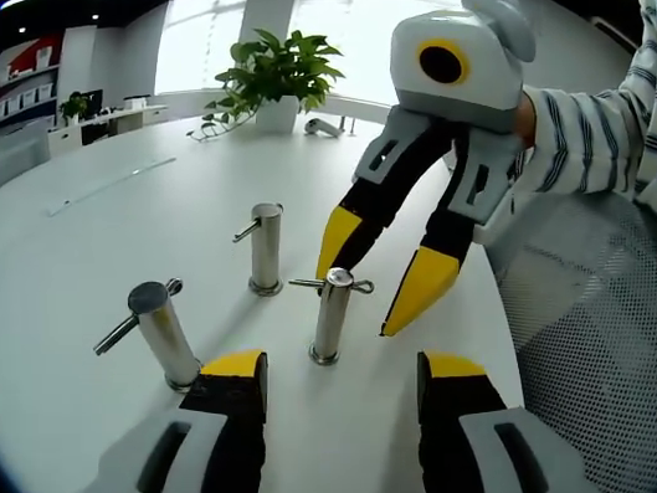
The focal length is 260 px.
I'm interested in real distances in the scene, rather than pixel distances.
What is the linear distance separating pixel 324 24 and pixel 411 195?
2461 millimetres

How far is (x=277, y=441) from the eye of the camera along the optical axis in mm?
102

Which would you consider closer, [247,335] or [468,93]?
[468,93]

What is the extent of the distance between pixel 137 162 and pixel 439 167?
2.586 ft

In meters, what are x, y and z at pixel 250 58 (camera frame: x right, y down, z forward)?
(-0.251, -0.583, 0.645)

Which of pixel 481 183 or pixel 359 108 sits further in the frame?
pixel 359 108

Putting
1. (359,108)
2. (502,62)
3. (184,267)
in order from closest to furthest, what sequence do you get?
(502,62) → (184,267) → (359,108)

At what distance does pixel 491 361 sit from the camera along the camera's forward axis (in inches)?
6.07

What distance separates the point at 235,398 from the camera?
7.2 centimetres

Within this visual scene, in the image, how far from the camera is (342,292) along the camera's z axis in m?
0.115

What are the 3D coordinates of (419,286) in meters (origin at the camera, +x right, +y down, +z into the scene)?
(0.042, 0.019, 0.116)

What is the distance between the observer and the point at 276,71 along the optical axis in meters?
0.633

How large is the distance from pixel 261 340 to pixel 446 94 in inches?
7.05

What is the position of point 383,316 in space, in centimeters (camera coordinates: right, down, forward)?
(4.0, 5.2, 18.8)

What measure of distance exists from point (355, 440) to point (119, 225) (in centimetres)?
30.7

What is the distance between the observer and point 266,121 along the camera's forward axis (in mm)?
734

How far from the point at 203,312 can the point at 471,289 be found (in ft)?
0.766

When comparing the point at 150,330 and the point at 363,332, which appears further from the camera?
the point at 363,332

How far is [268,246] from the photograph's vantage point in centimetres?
17.0

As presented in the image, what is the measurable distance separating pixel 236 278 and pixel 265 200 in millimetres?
154

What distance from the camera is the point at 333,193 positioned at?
38.1 cm

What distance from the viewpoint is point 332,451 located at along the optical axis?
0.101m

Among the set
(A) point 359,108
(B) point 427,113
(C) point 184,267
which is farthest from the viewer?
(A) point 359,108
